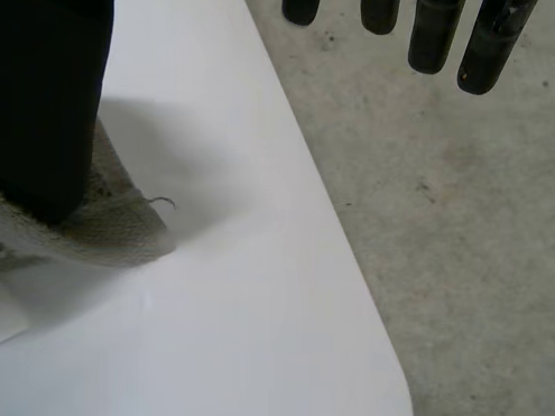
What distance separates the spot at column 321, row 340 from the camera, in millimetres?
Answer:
About 418 millimetres.
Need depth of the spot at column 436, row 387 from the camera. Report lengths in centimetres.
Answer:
About 54.5 centimetres.
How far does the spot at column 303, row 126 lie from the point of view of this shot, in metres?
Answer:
About 0.537 metres.
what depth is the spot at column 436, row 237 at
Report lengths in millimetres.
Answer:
About 510 millimetres.
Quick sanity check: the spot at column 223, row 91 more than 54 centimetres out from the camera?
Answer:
No.
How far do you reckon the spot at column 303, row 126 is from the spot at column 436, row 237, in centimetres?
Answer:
About 20.6 centimetres.
